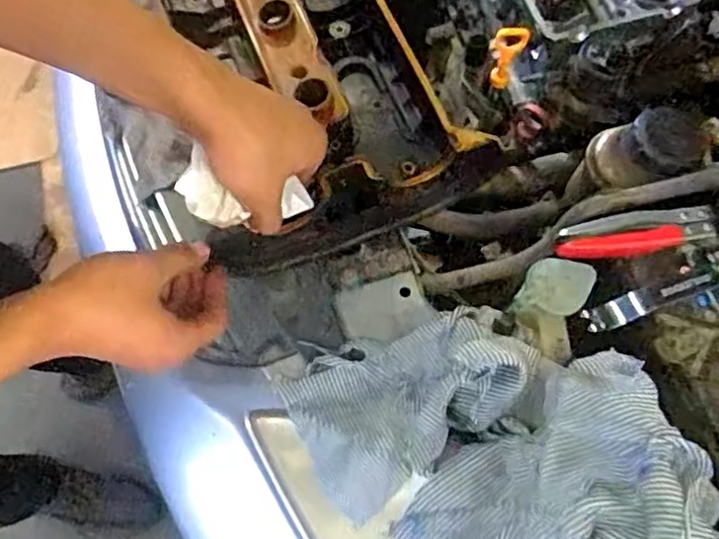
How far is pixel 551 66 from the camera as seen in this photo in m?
0.838

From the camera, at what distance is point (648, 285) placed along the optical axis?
59.6 cm

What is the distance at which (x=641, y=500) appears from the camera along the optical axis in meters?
0.407

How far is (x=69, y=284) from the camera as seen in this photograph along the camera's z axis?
41.4cm

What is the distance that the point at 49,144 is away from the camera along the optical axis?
154.1cm

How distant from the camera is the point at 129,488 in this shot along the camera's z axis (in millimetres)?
1234

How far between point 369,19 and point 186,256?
295mm

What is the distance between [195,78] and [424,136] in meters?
0.238

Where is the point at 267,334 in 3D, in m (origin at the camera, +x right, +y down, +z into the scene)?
(-0.083, 0.058, 0.598)

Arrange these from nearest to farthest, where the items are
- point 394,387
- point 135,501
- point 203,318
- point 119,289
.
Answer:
point 119,289, point 203,318, point 394,387, point 135,501

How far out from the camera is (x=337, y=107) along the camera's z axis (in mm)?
561

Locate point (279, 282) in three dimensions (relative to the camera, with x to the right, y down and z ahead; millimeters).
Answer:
(-70, 12, 584)

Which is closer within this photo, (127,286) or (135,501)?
(127,286)

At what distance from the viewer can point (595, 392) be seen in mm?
462

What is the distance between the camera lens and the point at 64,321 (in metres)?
0.409

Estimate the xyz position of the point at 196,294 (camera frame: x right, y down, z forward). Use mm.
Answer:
(-123, 19, 496)

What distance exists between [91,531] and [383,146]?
1.061 meters

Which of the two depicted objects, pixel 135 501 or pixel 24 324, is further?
pixel 135 501

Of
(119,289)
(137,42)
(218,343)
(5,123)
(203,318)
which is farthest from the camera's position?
(5,123)

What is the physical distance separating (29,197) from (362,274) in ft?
4.027

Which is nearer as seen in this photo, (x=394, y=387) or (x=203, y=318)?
(x=203, y=318)

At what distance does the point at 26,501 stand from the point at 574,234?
2.839 ft

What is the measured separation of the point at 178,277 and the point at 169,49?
0.551 feet
